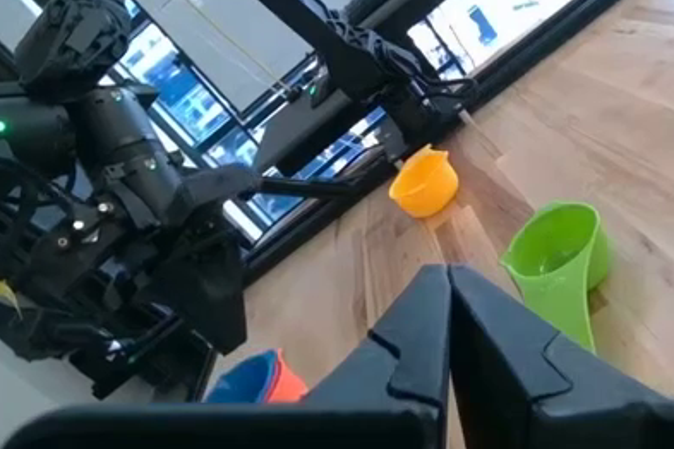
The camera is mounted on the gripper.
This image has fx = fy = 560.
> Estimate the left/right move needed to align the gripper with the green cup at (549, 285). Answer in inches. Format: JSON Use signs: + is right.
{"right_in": 3.0}
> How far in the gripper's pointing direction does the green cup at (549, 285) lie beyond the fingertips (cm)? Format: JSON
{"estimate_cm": 19.2}
